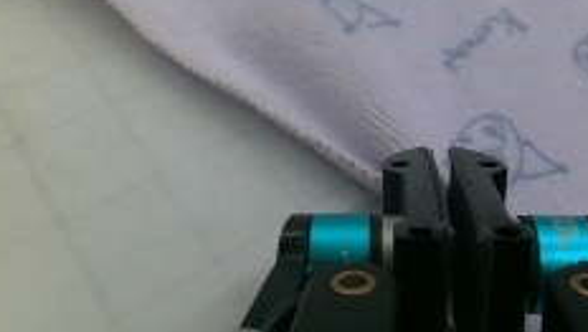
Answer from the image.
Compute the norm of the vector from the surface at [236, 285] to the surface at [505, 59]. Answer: Approx. 8.8 centimeters.
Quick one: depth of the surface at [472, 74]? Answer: Approx. 13.2 centimeters.
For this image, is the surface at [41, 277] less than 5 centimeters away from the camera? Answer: No.
